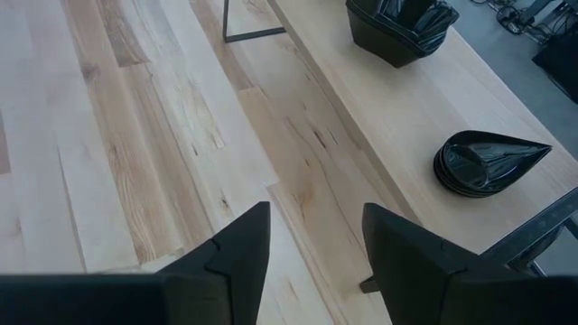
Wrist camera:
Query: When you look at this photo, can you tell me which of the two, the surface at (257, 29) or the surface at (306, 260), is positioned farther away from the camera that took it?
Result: the surface at (257, 29)
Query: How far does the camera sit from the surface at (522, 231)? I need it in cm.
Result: 19.6 cm
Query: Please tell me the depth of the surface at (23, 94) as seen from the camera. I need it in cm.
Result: 34.8 cm
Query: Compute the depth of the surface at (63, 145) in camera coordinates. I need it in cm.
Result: 33.0 cm
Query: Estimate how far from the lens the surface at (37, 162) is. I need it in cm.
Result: 31.5 cm
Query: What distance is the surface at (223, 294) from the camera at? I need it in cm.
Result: 5.6 cm
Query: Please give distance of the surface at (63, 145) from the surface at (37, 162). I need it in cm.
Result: 3.0 cm
